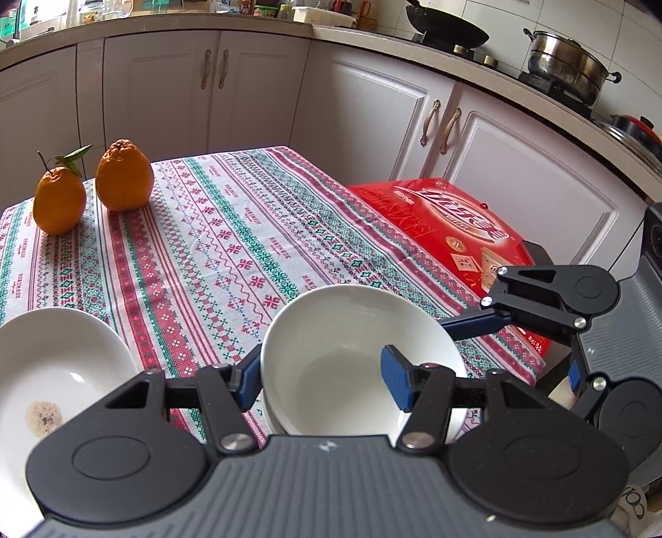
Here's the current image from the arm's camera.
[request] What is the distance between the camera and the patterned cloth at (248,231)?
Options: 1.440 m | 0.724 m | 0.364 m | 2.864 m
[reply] 0.364 m
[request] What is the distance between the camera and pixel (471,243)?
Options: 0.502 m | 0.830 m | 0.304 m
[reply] 0.502 m
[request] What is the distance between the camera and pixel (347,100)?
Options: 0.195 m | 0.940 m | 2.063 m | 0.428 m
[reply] 0.940 m
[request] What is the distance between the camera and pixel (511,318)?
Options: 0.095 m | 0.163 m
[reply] 0.163 m
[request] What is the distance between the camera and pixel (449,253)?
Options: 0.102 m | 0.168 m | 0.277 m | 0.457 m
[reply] 0.457 m
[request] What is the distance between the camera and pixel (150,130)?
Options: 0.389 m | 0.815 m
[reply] 0.815 m
